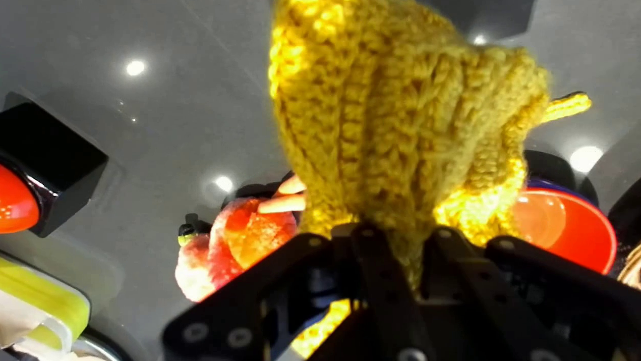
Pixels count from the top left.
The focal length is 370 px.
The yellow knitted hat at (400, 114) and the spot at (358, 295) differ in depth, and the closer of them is the spot at (358, 295).
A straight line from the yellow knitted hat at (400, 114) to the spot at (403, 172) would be 2 centimetres long.
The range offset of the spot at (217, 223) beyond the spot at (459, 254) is 28 centimetres.
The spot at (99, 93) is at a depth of 39 centimetres.
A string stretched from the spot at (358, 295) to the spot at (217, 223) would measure 32 centimetres.
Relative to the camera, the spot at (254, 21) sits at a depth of 32 centimetres.
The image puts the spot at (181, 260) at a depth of 44 centimetres.
